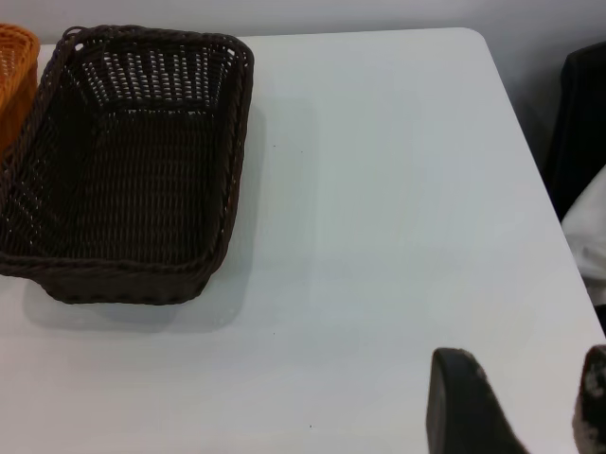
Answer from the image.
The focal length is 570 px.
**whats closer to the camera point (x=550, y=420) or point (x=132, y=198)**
Point (x=550, y=420).

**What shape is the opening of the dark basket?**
Rectangular with rounded corners

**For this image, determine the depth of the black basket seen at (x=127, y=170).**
62.1 cm.

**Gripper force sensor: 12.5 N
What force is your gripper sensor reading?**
My gripper force sensor reads 12.5 N.

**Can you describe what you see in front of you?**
A dark brown woven basket, empty, sits on the left side of a plain white table. Part of an orange basket shows at the left edge, and your black gripper fingers are visible at the lower right. Something black and something whitish can be seen beyond the table's right edge.

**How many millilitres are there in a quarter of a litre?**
250 millilitres

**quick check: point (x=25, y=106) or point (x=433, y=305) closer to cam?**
Point (x=433, y=305).

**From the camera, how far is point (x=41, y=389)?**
48.9 cm.

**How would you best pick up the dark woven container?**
Grip it by its rim

